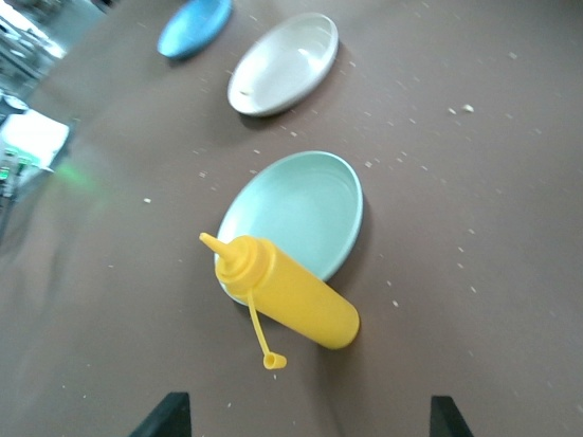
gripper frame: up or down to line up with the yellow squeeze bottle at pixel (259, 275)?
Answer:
up
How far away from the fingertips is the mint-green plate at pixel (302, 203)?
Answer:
35.3 centimeters
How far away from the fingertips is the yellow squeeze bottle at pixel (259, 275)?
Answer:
12.8 centimeters
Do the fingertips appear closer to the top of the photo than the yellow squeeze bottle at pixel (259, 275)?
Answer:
no
